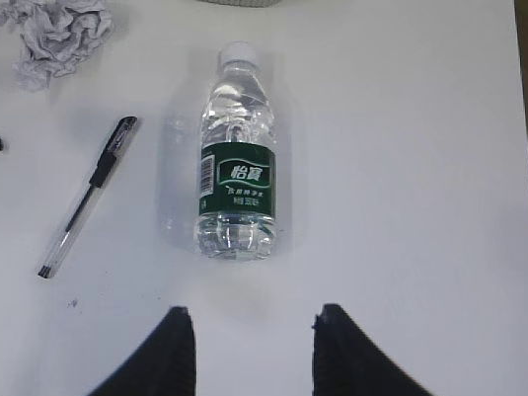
<question>What gripper opening do I need for the bottle?</question>
<answer>5.5 cm.</answer>
<question>i need the depth for the bottle</question>
<answer>35.3 cm.</answer>
<question>I'd like the real length of the bottle, please.</question>
<answer>17.9 cm.</answer>
